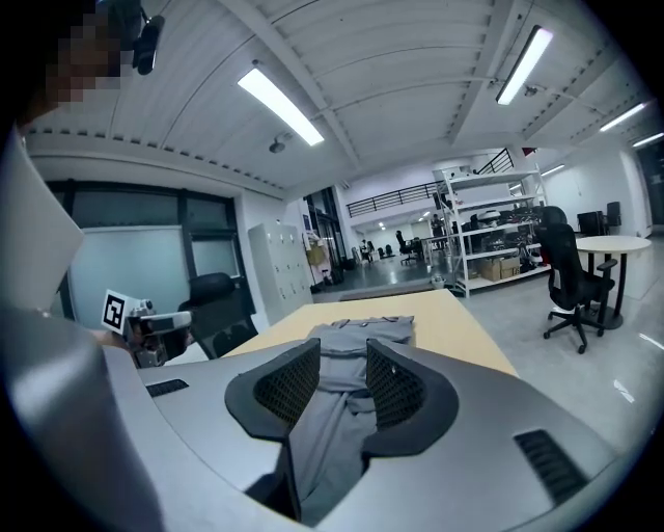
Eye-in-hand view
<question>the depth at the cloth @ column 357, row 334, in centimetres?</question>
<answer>about 56.1 centimetres</answer>
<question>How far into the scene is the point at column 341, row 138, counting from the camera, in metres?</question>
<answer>about 1.845 metres</answer>
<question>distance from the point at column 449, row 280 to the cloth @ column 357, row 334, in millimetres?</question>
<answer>about 2746 millimetres</answer>
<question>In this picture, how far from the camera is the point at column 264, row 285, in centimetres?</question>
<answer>about 240.7 centimetres</answer>
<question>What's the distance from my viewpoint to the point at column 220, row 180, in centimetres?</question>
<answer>about 190.4 centimetres</answer>
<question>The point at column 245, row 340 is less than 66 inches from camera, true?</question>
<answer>yep</answer>
